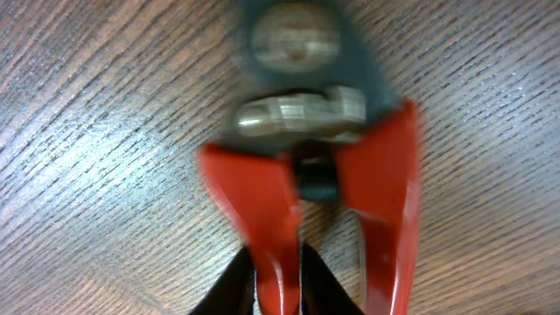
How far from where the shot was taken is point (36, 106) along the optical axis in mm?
74

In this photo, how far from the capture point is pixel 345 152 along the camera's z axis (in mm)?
77

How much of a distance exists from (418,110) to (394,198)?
0.025 meters

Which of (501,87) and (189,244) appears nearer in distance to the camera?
(501,87)

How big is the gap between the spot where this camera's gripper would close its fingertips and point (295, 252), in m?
0.013

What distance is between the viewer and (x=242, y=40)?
67 mm

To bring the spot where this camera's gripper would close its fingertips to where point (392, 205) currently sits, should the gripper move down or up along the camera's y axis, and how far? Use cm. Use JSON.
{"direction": "up", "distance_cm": 2.1}

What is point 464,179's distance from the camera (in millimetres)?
84

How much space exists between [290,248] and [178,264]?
0.141 feet

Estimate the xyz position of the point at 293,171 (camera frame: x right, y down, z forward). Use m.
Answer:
(0.005, 0.004, 0.080)

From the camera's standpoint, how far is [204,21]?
2.56 inches

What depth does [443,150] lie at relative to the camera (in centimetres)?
8.0

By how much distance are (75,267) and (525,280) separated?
16.2cm

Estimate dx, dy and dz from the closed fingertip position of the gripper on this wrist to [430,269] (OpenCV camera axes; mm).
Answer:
(55, 5, 5)

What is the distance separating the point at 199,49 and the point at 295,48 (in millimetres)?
23

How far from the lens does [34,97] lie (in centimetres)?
7.3

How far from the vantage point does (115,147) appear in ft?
0.259

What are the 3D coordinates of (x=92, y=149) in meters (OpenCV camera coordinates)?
(-0.052, -0.002, 0.079)

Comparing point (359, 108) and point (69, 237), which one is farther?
point (69, 237)

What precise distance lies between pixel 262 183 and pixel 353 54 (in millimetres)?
40

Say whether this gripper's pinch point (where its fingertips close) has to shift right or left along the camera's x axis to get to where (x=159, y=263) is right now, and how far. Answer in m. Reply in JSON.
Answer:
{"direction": "left", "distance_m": 0.041}

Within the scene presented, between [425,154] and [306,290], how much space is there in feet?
0.164

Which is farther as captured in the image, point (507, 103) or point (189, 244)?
point (189, 244)

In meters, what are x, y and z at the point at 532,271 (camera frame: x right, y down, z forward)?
(0.091, 0.041, 0.101)

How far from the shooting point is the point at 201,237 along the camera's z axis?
9.3cm
